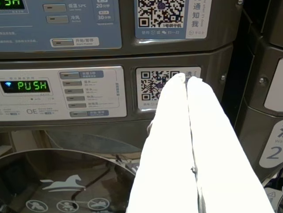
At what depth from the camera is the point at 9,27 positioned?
1.244 feet

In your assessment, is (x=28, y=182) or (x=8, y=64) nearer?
(x=8, y=64)

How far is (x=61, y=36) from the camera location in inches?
15.36

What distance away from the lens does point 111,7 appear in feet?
1.20

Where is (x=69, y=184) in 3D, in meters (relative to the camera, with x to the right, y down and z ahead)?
(-0.163, 0.179, 0.676)

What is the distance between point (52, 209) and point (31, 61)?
1.483 ft

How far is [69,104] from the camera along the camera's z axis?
0.47 meters

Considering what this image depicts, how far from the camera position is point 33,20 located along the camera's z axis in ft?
1.23

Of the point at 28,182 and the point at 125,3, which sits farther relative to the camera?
the point at 28,182

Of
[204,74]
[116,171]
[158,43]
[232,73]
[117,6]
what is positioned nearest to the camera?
[117,6]

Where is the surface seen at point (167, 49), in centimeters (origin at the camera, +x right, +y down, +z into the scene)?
(3.8, -8.2, 41.5)

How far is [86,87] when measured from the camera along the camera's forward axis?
45.2 centimetres

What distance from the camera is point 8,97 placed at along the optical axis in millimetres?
463

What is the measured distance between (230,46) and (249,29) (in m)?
0.06

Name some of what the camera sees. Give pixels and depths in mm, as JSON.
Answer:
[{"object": "QR sticker", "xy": [161, 8], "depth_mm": 375}]

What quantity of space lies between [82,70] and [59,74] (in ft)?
0.11

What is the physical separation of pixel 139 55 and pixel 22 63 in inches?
6.54

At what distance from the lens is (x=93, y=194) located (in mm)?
702
